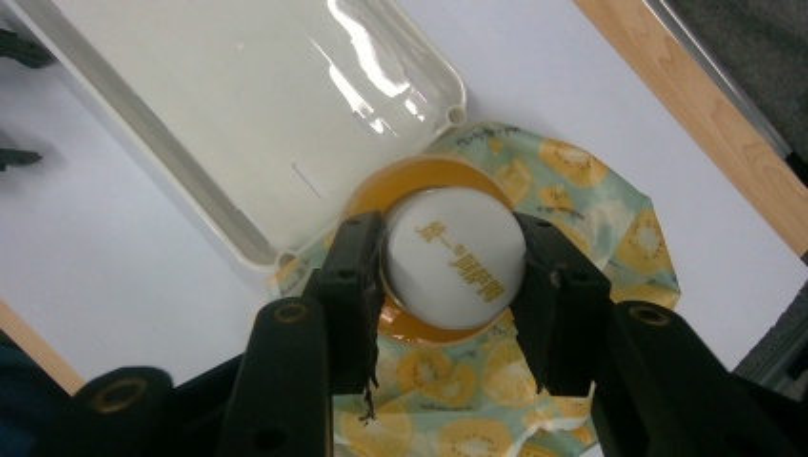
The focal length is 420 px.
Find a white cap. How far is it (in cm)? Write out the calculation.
Pixel: (452, 267)
Edges: (383, 258), (523, 258)
Apparent size = 523 − 383 = 140 px
Actual size ≈ 3.2 cm
Depth = focal length × actual size ÷ apparent size = 420 × 3.2 ÷ 140 = 9.6 cm
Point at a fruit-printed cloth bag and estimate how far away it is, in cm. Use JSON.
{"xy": [462, 406], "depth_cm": 26.0}
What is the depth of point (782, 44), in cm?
108.3
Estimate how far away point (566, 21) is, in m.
0.362
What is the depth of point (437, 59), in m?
0.310
